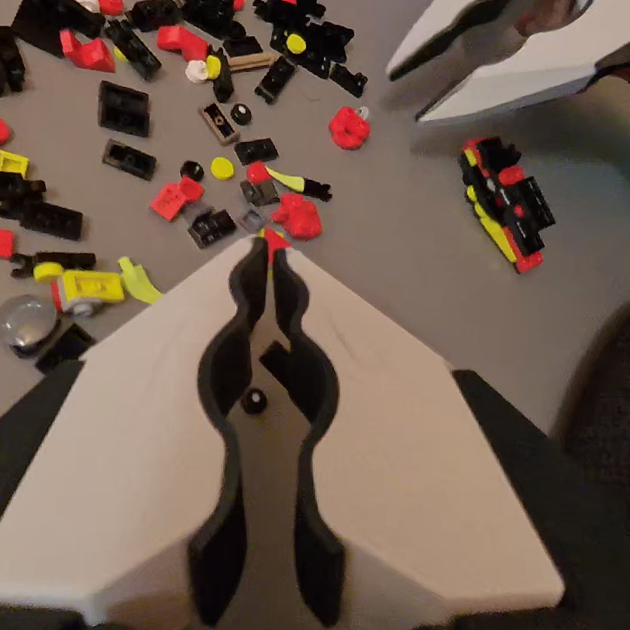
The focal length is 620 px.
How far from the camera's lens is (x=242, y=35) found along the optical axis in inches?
9.68

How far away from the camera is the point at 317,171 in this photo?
0.247 m

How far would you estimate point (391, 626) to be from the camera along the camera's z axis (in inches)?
2.79

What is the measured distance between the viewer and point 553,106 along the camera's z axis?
0.382 m

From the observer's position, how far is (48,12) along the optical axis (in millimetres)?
193

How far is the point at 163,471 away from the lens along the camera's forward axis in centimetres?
7.7

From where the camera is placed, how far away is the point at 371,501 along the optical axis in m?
0.075
